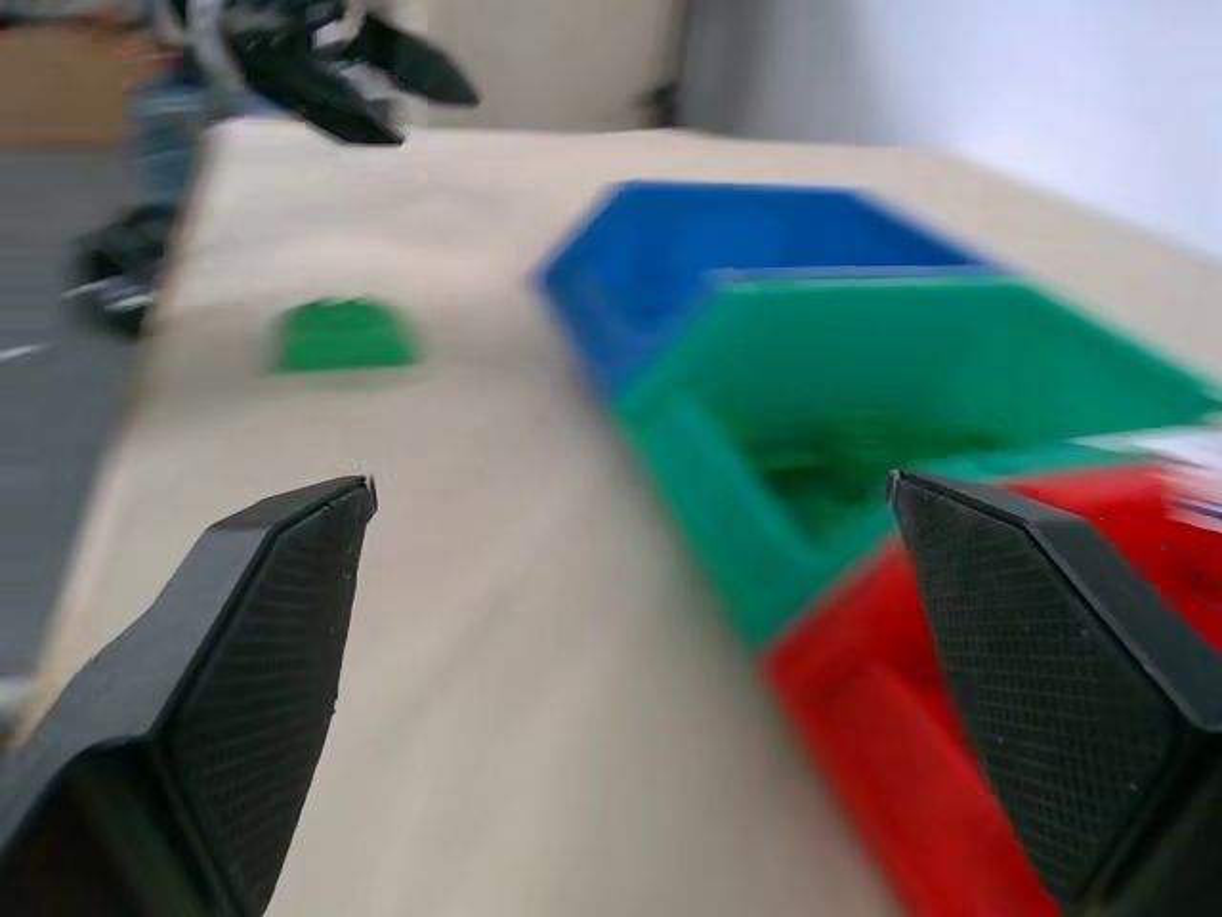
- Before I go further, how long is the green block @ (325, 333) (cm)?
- Somewhere around 5.4 cm.
